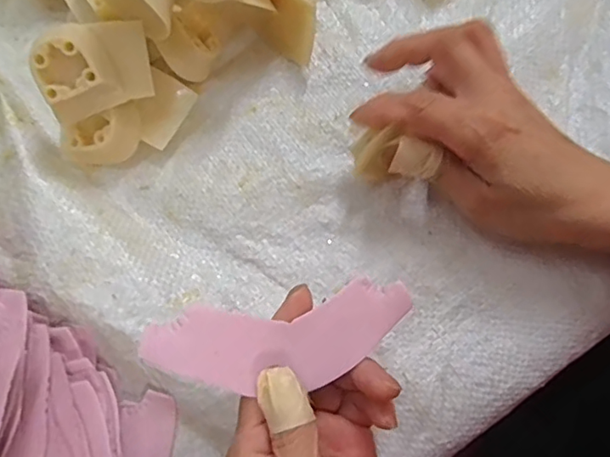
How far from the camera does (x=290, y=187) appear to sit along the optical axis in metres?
0.309

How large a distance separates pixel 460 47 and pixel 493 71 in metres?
0.020

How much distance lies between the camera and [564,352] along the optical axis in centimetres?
29.1

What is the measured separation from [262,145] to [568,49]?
0.641 feet

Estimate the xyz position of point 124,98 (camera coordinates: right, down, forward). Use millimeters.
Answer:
(-95, -69, 288)

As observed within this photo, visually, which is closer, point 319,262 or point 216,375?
point 216,375

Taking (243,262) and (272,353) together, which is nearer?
(272,353)

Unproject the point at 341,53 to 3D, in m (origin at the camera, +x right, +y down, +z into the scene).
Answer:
(0.023, -0.108, 0.335)

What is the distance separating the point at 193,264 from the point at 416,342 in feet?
0.415

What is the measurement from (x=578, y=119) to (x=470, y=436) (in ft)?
0.624

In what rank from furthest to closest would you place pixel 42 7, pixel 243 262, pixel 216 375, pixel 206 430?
pixel 42 7
pixel 243 262
pixel 206 430
pixel 216 375

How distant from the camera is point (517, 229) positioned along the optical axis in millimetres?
263

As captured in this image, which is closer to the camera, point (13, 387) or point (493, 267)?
point (13, 387)

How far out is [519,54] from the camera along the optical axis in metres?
0.328

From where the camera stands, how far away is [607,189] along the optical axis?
0.836ft

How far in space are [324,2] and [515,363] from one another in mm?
243

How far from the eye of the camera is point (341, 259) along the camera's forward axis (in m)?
0.300

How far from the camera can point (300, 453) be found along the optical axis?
0.207 meters

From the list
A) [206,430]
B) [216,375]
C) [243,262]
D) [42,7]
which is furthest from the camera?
[42,7]

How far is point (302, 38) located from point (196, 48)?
6.2 centimetres

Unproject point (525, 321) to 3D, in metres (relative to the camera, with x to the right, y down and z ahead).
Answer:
(0.117, 0.049, 0.289)

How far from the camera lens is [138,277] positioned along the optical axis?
28.1 cm

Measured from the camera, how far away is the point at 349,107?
32.3cm
